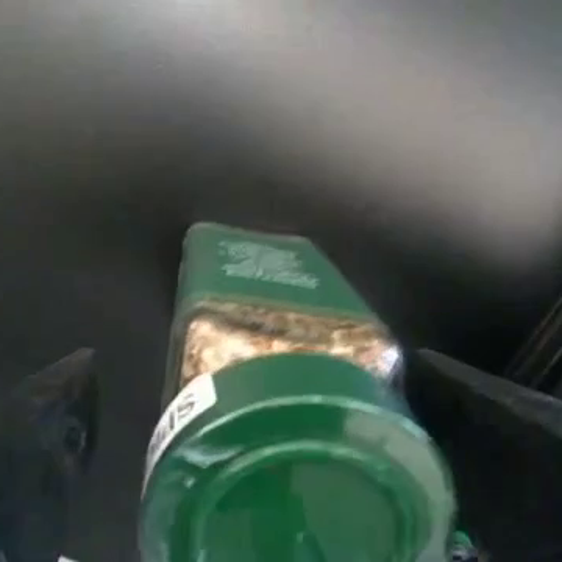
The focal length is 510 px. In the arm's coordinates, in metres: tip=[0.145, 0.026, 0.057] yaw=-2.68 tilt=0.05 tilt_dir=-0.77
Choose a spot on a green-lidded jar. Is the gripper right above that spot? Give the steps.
Green-lidded jar: at (289, 455)
Going straight down, the gripper lands at: (260, 370)
Error right in the picture ≈ 0.001 m
Error up in the picture ≈ 0.007 m (measured in the arm's xy plane; from this camera angle, the point appears below the landing spot)
Picture right, in the arm's axes = (cos(yaw), sin(yaw)) = (cos(-2.68), sin(-2.68)) = (-0.895, -0.445)
Picture up, in the arm's axes = (-sin(yaw), cos(yaw)) = (0.445, -0.895)
Move = error right × picture right + error up × picture up = 0.001 × (-0.895, -0.445) + 0.007 × (0.445, -0.895) = (0.002, -0.007) m
Target = tip + move = (0.145, 0.026) + (0.002, -0.007) = (0.147, 0.019) m
Distance to move = √(0.002² + (-0.007)²) = 0.007 m
Lined up (within 0.02 m)? 0.007 < 0.02, so yes
